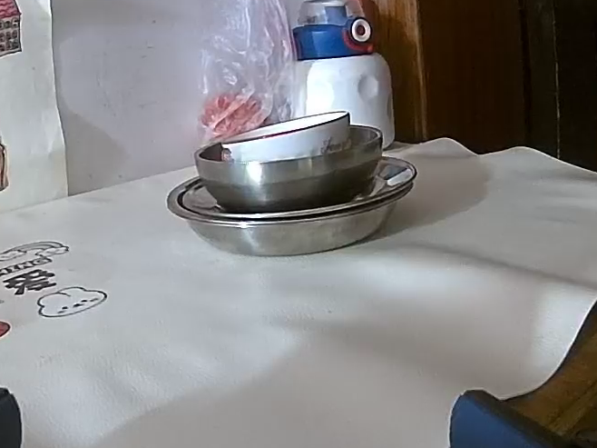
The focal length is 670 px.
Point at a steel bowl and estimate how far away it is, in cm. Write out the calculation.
Position in the image: (289, 173)
Edges: (203, 183), (377, 161)
Size in pixels = sqrt((377 - 203)^2 + (183 - 161)^2) = 175 px
True size: about 11.6 cm
Distance = focal length * true size / size in pixels = 670 * 11.6 / 175 = 44.4 cm
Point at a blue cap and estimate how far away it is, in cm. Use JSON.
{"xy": [318, 42], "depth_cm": 65.0}
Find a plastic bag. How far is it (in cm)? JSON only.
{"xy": [251, 38], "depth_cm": 62.3}
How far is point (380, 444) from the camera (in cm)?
22.8
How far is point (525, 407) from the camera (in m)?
0.236
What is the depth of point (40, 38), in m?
0.612
